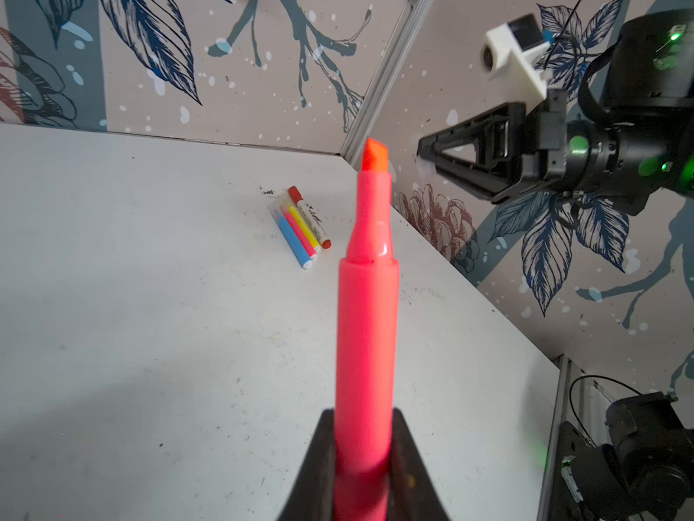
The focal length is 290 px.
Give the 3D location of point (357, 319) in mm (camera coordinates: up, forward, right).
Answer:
(-13, 67, 3)

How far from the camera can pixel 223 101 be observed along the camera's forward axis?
0.568 m

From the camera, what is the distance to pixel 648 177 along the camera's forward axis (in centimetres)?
22.9

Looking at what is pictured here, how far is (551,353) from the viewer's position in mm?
636

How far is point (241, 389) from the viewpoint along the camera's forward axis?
0.280m

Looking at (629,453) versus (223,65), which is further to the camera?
(223,65)

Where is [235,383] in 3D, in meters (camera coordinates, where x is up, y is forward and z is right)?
(-0.107, 0.281, -0.103)

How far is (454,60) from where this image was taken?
644 mm

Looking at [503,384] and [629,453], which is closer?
[629,453]

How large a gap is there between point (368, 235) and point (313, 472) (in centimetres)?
4.8

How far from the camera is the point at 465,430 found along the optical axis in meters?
0.363

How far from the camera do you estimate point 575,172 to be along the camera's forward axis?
0.763ft

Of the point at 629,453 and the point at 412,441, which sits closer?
the point at 412,441

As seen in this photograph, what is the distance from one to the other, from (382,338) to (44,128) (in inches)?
21.36

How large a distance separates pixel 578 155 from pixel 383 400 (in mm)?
263

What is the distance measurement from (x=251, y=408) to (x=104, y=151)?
0.385m

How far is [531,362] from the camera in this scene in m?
0.541
